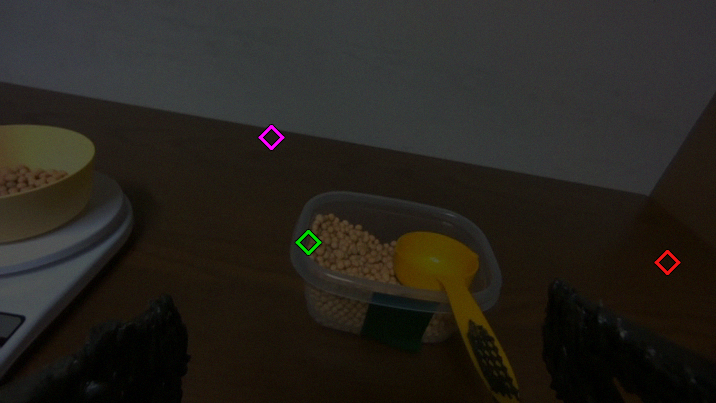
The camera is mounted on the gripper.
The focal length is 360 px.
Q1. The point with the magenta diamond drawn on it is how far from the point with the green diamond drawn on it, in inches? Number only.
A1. 13.6

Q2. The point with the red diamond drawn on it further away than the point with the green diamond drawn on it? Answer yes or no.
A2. Yes.

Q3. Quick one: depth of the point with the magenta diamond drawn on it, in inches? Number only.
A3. 22.8

